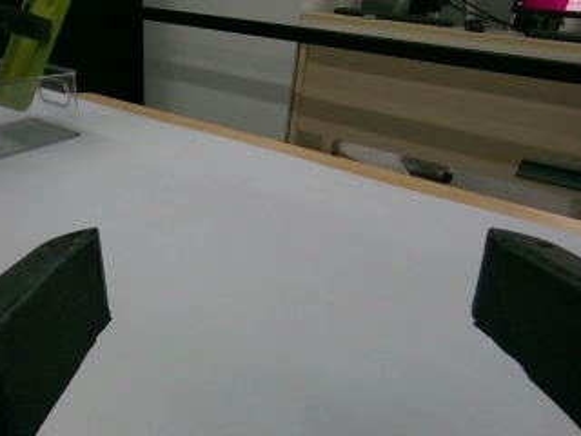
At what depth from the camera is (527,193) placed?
4.481 feet

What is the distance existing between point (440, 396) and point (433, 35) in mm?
1315

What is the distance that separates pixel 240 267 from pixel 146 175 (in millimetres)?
171

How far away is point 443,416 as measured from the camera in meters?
0.19

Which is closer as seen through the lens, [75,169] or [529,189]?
[75,169]

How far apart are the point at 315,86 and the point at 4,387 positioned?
1.55 metres

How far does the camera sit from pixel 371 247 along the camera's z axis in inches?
12.52

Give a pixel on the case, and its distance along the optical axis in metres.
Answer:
(31,44), 0.391 metres

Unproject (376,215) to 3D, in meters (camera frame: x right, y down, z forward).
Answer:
(0.078, -0.002, 0.369)

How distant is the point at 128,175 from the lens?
0.37m

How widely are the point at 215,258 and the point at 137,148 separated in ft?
0.76

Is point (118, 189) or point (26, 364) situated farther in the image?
point (118, 189)

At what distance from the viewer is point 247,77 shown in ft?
5.11

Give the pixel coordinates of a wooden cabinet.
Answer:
(449, 100)

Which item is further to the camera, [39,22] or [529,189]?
[529,189]

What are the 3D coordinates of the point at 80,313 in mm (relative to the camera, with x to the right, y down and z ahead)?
(-43, 20, 78)

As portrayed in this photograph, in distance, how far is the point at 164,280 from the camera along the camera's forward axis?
0.814ft

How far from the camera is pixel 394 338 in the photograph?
0.768ft

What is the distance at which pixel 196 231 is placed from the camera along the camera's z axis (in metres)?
0.30
